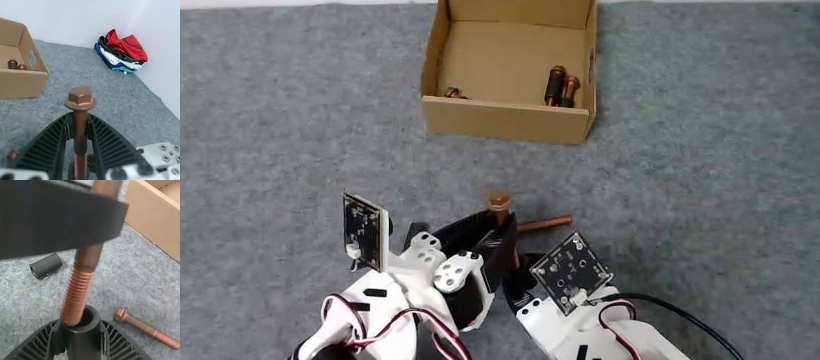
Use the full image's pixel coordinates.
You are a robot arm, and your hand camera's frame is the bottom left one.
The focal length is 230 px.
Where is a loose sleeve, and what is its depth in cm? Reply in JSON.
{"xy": [45, 266], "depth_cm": 26.5}
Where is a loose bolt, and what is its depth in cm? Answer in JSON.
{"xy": [146, 327], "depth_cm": 24.3}
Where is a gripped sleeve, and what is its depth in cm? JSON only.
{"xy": [80, 345], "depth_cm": 11.9}
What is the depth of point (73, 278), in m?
0.111
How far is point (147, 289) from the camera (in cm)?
28.0
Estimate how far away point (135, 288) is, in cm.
27.8
